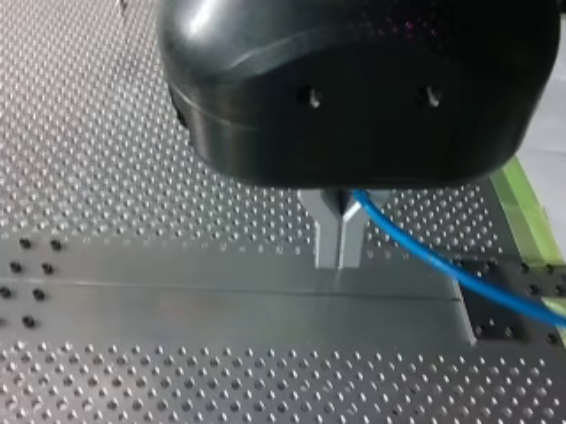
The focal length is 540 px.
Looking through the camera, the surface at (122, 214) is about 59.2 cm away.
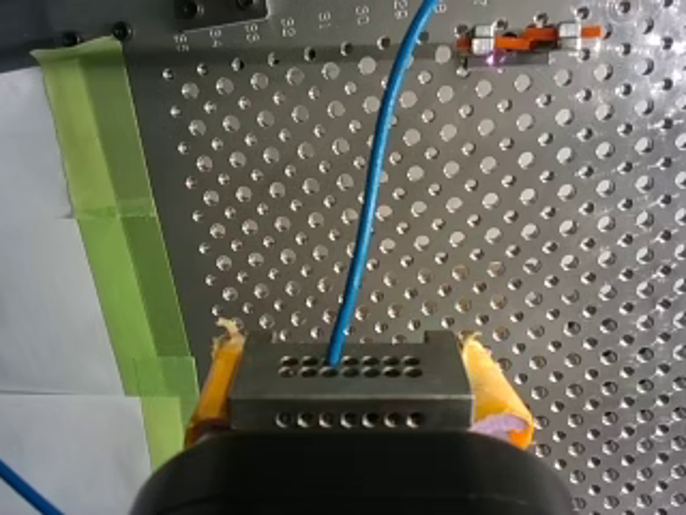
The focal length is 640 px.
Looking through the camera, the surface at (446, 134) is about 35.6 cm away.
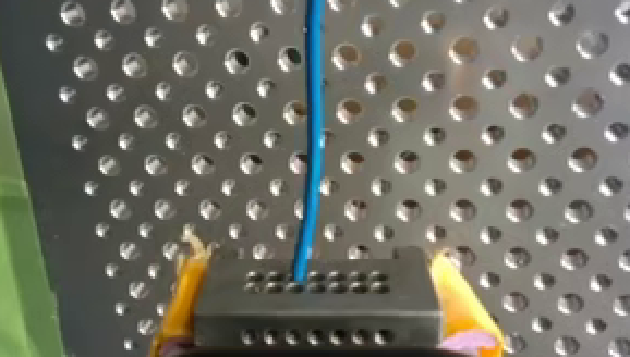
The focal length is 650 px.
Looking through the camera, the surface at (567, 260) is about 25.0 cm away.
